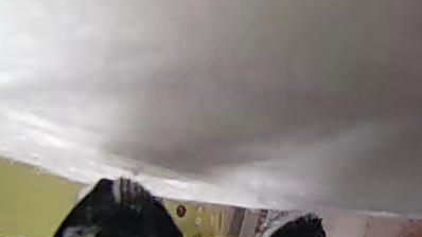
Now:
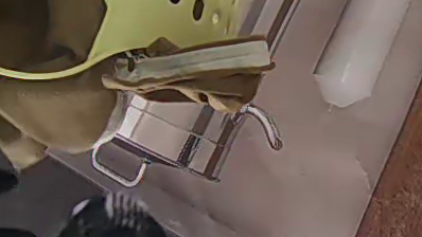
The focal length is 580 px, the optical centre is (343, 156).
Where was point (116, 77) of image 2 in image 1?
out of view
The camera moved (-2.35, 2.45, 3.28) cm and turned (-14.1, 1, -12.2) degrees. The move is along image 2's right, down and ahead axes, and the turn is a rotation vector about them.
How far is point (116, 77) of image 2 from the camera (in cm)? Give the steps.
In image 1: out of view, so can't triangulate
Estimated depth ≈ 31.2 cm
